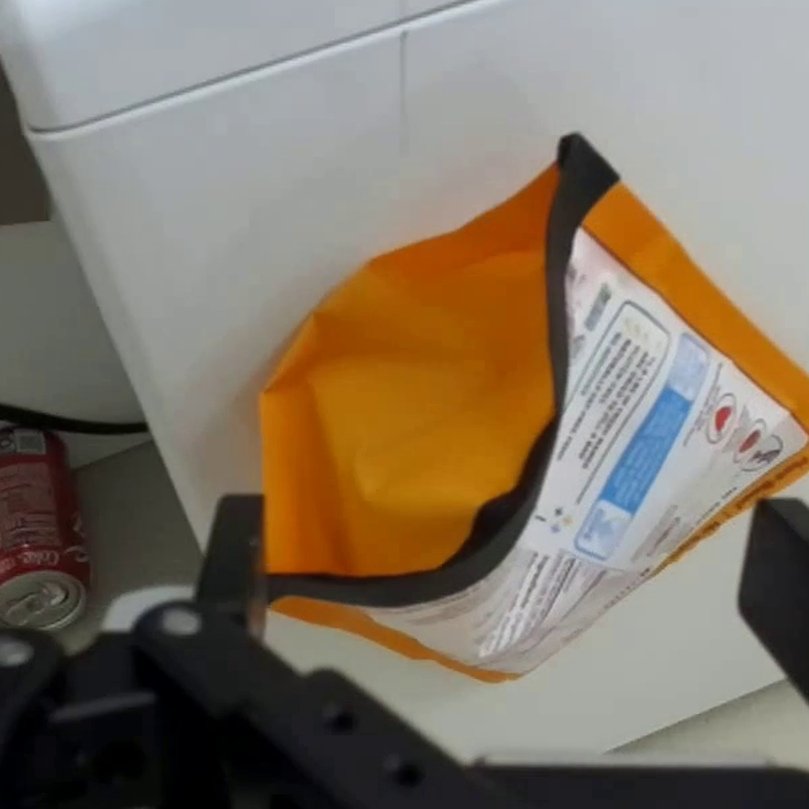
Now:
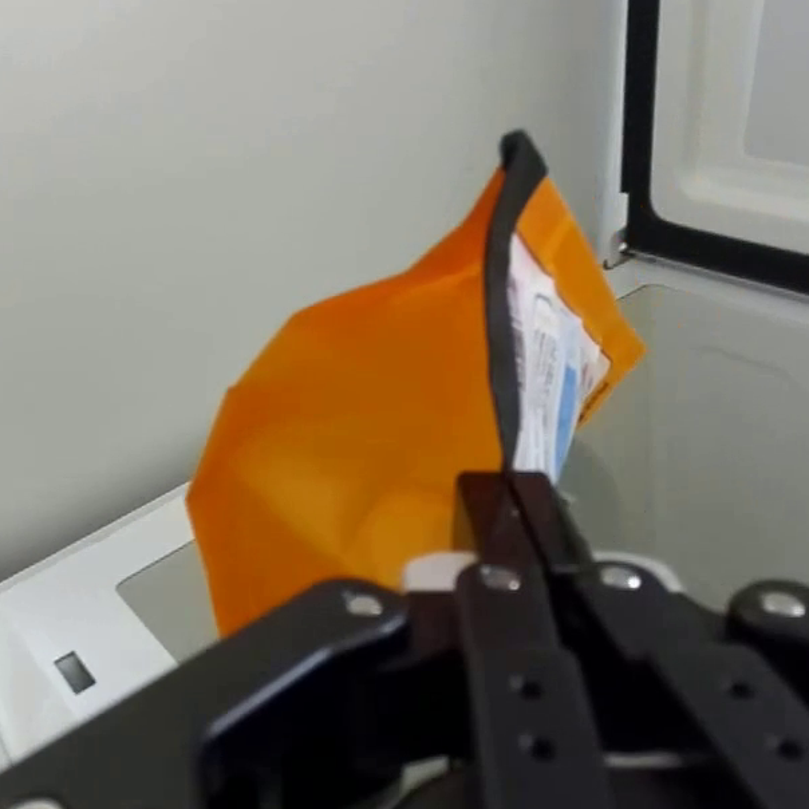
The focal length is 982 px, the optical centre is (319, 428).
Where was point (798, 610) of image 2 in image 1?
on the gripper
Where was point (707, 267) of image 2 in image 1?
out of view
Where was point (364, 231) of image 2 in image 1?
out of view
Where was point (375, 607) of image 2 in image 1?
on the gripper
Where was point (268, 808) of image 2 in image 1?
on the gripper
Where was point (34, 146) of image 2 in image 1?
out of view
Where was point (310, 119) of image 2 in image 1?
out of view
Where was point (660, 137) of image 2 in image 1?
out of view
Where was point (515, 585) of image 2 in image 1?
on the gripper
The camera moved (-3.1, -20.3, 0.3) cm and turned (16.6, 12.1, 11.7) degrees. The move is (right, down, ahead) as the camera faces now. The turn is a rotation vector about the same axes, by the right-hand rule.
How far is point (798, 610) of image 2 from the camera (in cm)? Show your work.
Same point in image 1: it moves with the camera, so can't triangulate
Depth ≈ 11.8 cm
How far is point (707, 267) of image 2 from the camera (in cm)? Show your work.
Same point in image 1: out of view, so can't triangulate
Depth ≈ 54.2 cm
